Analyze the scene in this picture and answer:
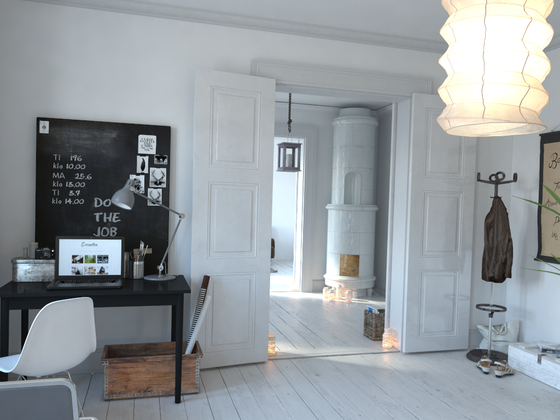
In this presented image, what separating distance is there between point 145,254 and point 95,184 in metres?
0.64

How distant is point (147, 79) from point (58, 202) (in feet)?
3.76

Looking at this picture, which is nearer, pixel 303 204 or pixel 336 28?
pixel 336 28

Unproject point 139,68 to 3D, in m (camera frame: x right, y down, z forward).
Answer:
(-1.09, -1.16, 3.74)

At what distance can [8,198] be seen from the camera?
11.6 feet

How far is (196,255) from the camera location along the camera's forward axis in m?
3.75

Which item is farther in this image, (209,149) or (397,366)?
(397,366)

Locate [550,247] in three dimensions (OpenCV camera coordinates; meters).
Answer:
(2.35, 0.25, 4.22)

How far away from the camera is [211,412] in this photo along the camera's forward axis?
3.08 m

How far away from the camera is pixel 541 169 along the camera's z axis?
14.1 feet

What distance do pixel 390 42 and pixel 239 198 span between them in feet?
6.31

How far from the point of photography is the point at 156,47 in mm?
3767

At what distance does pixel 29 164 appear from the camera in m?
3.56

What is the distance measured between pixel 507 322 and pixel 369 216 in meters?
2.77

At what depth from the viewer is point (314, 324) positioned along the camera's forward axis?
17.6 ft

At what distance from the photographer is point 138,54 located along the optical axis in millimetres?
3736

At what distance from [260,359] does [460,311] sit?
1.94 m

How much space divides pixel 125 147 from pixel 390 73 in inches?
93.4

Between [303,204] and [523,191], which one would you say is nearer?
[523,191]

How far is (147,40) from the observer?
375 centimetres

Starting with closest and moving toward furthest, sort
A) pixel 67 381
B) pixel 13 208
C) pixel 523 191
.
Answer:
pixel 67 381, pixel 13 208, pixel 523 191

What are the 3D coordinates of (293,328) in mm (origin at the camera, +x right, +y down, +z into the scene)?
(143, 1172, 5191)

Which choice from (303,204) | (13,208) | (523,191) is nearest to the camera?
(13,208)
